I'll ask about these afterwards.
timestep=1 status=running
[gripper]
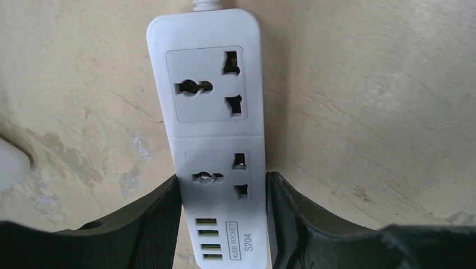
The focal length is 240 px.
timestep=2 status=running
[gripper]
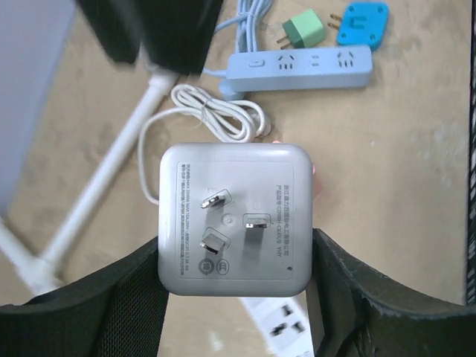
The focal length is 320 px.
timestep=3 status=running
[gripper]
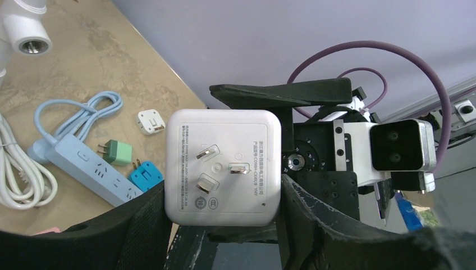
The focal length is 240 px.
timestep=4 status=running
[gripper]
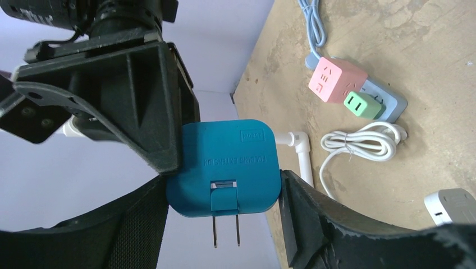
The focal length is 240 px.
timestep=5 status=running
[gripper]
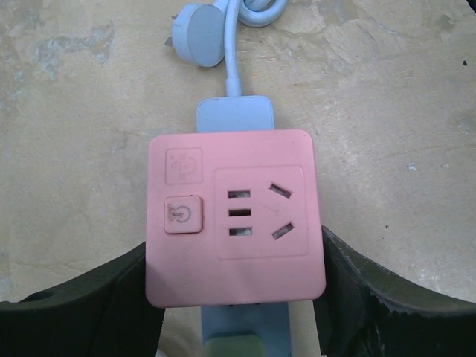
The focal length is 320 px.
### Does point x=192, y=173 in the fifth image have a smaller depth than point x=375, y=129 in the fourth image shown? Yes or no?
yes

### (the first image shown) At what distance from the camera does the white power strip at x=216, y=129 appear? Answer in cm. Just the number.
11

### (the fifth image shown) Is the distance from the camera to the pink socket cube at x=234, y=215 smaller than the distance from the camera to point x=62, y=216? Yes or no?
yes

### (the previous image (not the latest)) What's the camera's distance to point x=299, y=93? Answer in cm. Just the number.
60

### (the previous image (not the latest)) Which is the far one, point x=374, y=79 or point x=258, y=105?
point x=258, y=105

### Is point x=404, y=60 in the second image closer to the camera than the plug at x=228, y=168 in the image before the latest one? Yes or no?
no

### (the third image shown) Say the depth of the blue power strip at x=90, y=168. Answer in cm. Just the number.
38

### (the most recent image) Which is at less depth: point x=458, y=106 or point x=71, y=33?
point x=458, y=106

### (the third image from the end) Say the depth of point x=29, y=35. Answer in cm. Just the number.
27

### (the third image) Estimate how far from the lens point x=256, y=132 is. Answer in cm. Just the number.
12

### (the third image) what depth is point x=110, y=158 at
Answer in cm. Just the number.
45

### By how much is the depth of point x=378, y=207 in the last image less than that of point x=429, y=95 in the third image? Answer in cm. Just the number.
52

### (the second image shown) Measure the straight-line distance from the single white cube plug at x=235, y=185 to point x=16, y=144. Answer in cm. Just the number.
67

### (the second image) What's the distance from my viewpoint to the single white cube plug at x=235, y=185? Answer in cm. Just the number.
12

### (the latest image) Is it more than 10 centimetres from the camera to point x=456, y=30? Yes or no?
yes

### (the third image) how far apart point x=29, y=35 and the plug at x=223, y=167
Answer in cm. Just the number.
31

